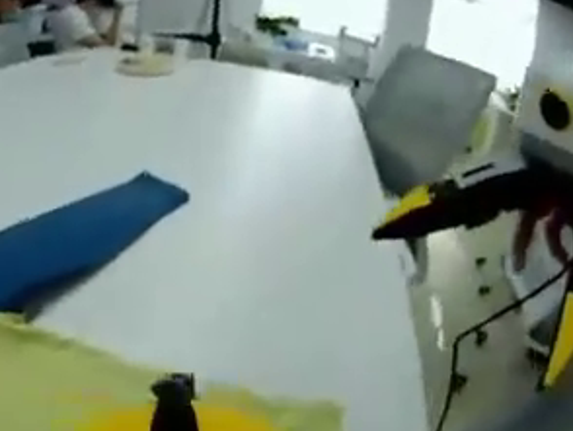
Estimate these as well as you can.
Who is nearer to the camera, pixel (458,283) or pixel (112,373)?
(a) pixel (458,283)
(b) pixel (112,373)
(b)
Find which of pixel (312,426) and pixel (377,12) lies farther from the camera.
(a) pixel (312,426)
(b) pixel (377,12)
(b)
What's the range from the camera to pixel (496,125)?
(a) 3409.8 cm
(b) 393.1 cm
(c) 807.6 cm
(d) 1659.5 cm
(b)
How much more distant from the viewpoint is pixel (90,211) than pixel (82,283)?
(a) 9.7 cm
(b) 4.6 cm
(a)
Any idea how far pixel (377,12) is from pixel (82,283)?
(a) 5419.9 cm
(b) 568.5 cm
(c) 1205.5 cm
(d) 2556.1 cm
(b)
Find the real distance, not the image one, between pixel (90,211) and pixel (496,125).
(a) 439.7 cm
(b) 683.3 cm
(c) 1649.6 cm
(d) 1061.7 cm
(a)
